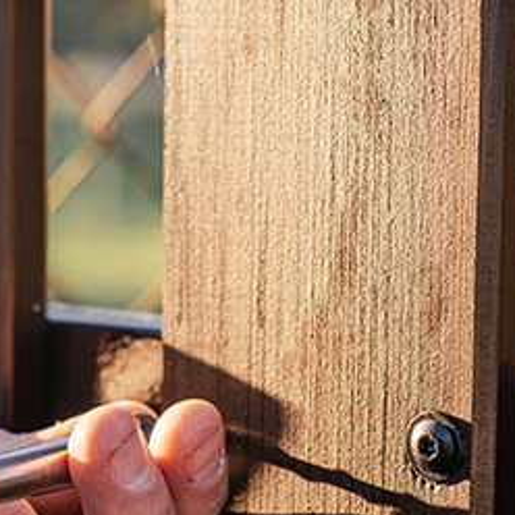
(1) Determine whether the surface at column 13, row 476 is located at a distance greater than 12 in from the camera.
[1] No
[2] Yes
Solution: 2
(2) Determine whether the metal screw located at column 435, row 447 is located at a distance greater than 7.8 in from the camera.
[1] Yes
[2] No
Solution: 1
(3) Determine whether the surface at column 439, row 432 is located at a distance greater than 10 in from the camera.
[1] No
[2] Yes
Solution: 2
